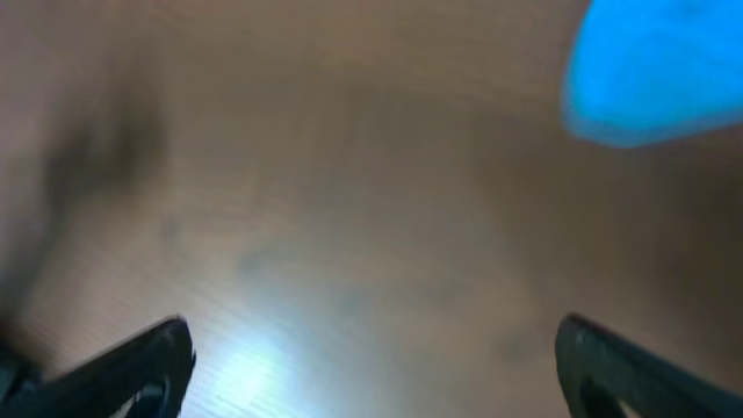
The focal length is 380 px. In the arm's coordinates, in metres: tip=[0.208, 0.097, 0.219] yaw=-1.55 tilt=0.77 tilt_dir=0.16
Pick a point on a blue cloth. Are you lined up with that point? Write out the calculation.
Blue cloth: pixel (654, 79)
Spot straight below the gripper: (405, 339)
Offset right in the image ≈ 0.229 m
Offset up in the image ≈ 0.221 m
Image right, in the arm's axes = (cos(yaw), sin(yaw)) = (cos(-1.55), sin(-1.55)) = (0.021, -1.000)
Image up, in the arm's axes = (-sin(yaw), cos(yaw)) = (1.000, 0.021)
Move = offset right × image right + offset up × image up = 0.229 × (0.021, -1.000) + 0.221 × (1.000, 0.021) = (0.226, -0.224) m
New position = tip + move = (0.208, 0.097) + (0.226, -0.224) = (0.434, -0.127) m
Distance to move = √(0.226² + (-0.224)²) = 0.318 m
Lined up (within 0.02 m)? 0.318 ≥ 0.02, so no
